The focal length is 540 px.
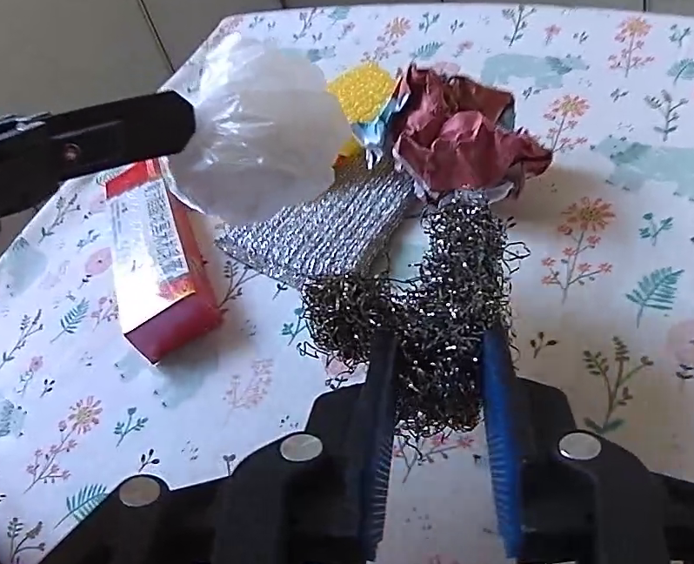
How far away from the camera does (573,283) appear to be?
7.95 inches

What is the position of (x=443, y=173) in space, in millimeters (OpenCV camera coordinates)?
(40, -45, 217)

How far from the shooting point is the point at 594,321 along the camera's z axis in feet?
0.616

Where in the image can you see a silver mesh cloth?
(319, 226)

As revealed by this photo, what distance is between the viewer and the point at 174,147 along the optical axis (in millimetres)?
149

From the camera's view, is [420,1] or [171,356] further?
[420,1]

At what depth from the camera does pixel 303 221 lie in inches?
10.20

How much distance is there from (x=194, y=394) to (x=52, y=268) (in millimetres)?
165

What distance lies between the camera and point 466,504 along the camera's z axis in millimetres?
161

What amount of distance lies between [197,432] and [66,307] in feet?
0.439

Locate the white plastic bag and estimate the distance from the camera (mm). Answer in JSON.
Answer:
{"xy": [260, 128], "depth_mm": 145}

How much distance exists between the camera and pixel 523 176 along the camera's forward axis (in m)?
0.212

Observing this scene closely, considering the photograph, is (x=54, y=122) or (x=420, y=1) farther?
(x=420, y=1)

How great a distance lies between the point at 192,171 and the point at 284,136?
3.0cm

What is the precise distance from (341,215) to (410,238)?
0.117ft

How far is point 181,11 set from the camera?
0.859 metres

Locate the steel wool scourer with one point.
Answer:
(428, 278)

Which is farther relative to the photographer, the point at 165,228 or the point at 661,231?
the point at 165,228

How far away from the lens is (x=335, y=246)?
0.791 feet

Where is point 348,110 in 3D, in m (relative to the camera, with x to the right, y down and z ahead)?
(-0.001, -0.085, 0.260)
